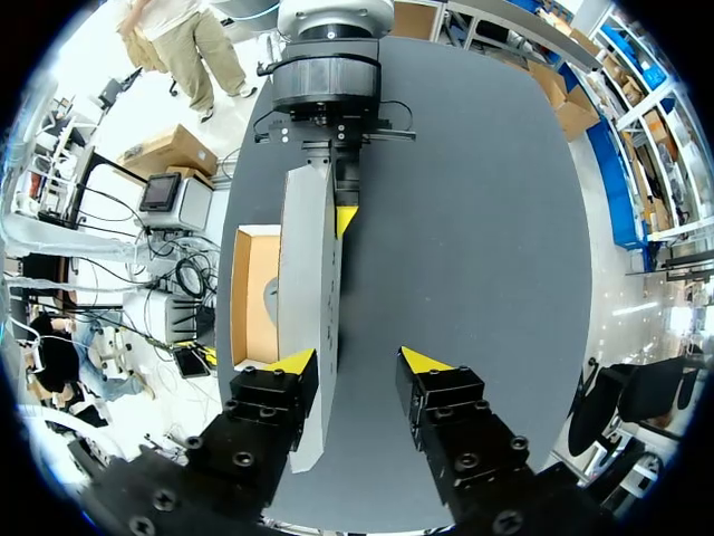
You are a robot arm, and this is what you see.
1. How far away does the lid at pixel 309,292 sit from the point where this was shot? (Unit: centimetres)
16.3 cm.
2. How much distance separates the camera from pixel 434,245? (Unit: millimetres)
316 mm.
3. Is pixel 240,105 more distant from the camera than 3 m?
No.
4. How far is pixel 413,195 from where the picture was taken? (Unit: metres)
0.323 m.
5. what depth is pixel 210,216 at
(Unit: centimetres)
101.9 cm.
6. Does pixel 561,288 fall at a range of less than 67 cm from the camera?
Yes.
